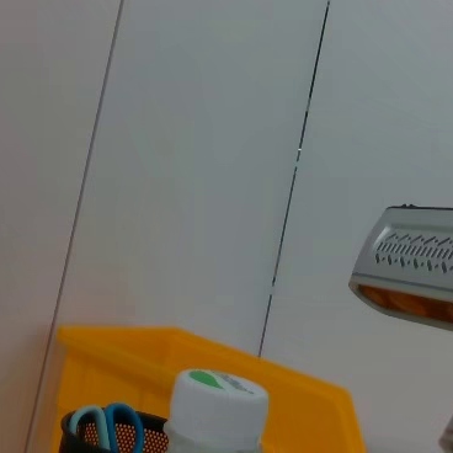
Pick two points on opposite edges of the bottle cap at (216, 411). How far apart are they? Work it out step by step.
True size ≈ 3.1 cm
Edge pixels: (170, 411), (267, 411)
Size in pixels = 267 - 170 = 97 px
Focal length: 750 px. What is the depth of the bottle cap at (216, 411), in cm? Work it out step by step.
Distance = focal length × true size / size in pixels = 750 × 3.1 / 97 = 24.0 cm
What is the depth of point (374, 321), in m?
0.901
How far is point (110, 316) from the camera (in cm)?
68.2
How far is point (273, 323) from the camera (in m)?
0.960
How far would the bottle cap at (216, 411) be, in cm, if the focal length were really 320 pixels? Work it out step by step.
Distance = focal length × true size / size in pixels = 320 × 3.1 / 97 = 10.2 cm
